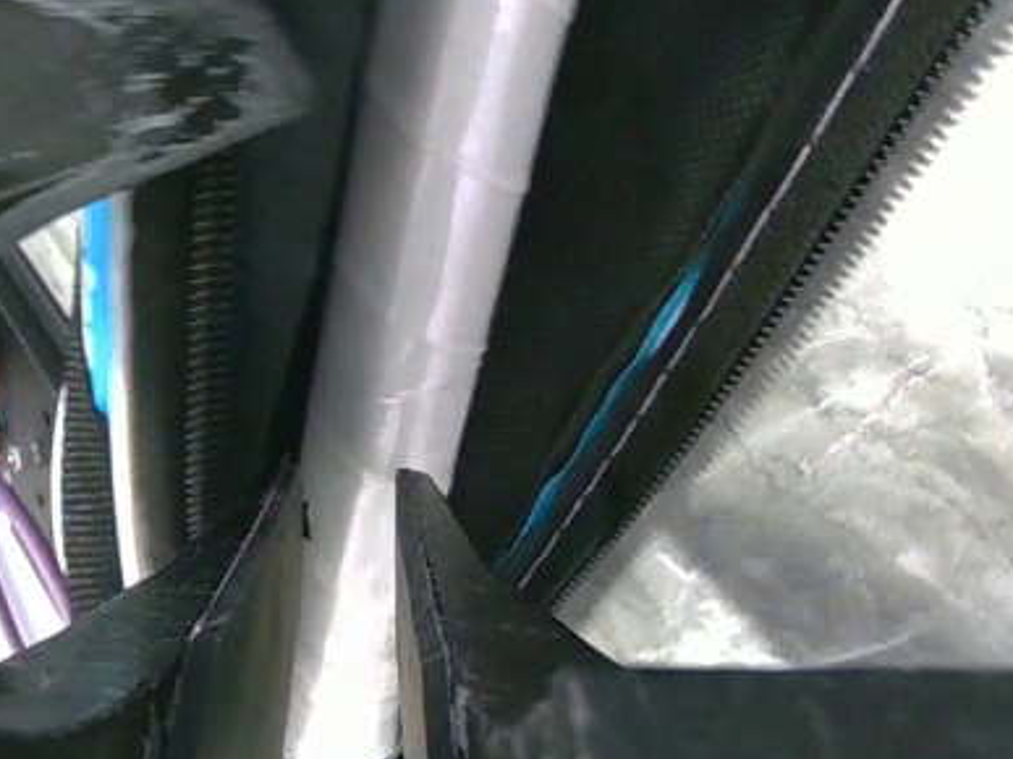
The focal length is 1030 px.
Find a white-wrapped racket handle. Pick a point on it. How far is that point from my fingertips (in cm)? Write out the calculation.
Where the fingertips would meet: pixel (347, 492), depth ≈ 14.9 cm
White-wrapped racket handle: pixel (469, 134), depth ≈ 12.4 cm
Forward = object depth - fingertip depth = 12.4 - 14.9 = -2.5 cm
Right of the fingertips ≈ 1.6 cm
Down from the fingertips ≈ -4.6 cm
Straight-line distance = √(forward² + right² + down²) = √((-2.5)² + 1.6² + (-4.6)²) = 5.5 cm
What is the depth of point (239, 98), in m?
0.092
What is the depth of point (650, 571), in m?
0.161
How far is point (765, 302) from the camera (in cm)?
13.5
